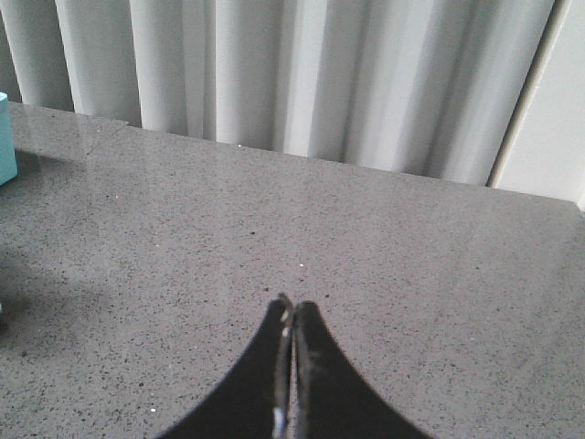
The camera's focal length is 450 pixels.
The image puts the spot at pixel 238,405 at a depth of 6.9 centimeters.
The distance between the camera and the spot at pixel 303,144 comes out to 69.6 centimeters.
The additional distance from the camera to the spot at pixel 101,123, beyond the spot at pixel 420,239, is 18.3 centimeters.
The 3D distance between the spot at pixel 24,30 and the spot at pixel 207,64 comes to 29.4 centimeters.
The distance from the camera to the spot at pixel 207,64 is 66.9 centimeters.
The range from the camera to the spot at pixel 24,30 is 69.4 centimeters.
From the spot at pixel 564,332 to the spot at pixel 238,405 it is 45.4 centimeters.
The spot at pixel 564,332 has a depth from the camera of 42.9 centimeters.
